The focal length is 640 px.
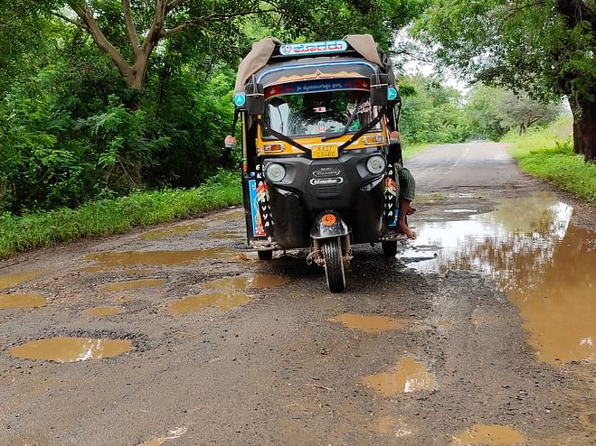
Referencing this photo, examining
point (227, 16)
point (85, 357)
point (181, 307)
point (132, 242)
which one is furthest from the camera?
point (227, 16)

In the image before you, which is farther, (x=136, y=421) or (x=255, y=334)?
(x=255, y=334)

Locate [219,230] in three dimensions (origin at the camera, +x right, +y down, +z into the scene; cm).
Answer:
(-145, 14, 1192)

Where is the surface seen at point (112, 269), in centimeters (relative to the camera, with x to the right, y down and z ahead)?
(-246, 62, 864)

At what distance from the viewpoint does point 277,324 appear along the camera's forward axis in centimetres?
573

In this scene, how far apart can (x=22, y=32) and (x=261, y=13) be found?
7489 mm

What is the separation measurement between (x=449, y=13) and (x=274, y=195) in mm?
14135

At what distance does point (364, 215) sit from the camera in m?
7.04

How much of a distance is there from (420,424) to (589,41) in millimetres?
17181

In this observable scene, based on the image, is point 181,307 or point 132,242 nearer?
point 181,307

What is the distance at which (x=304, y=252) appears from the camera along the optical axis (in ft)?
29.0

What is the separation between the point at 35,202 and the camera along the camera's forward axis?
51.5 feet

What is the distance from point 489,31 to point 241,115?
17.9 meters

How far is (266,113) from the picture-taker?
7.31m

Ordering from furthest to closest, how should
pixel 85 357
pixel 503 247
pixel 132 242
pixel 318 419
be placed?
pixel 132 242 → pixel 503 247 → pixel 85 357 → pixel 318 419

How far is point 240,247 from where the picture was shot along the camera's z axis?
32.2 feet

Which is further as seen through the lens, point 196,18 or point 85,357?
point 196,18

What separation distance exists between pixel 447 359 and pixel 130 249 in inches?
266

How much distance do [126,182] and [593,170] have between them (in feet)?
42.6

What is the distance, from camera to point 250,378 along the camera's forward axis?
4.49 m

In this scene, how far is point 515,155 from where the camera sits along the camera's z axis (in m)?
36.1

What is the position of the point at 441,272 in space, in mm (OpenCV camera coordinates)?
(1717, 587, 7548)

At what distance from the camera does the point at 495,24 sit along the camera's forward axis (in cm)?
2192
